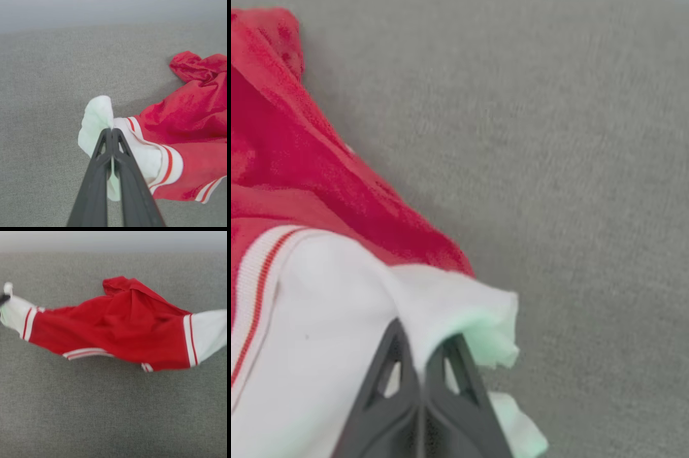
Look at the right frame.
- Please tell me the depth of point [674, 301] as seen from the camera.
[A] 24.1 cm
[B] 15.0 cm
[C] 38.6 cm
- A
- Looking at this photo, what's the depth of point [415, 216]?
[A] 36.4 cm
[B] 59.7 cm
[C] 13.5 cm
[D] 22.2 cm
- D
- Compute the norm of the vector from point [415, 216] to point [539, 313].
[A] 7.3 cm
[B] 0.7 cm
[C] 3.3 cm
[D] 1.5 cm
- A
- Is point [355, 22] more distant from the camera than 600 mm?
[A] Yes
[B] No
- B
